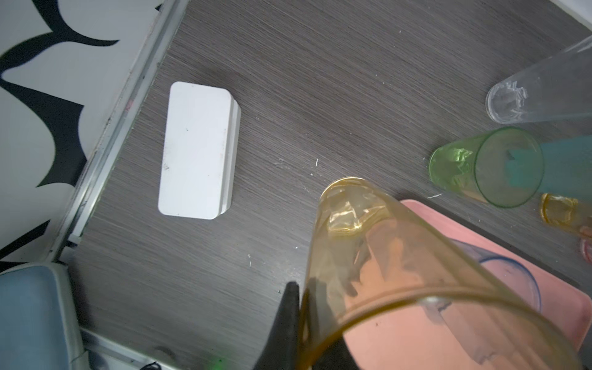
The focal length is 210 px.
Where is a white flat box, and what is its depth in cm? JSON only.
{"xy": [198, 150], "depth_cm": 23.4}
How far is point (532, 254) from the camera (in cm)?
33.5
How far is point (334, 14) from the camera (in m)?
0.293
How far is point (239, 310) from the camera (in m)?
0.301
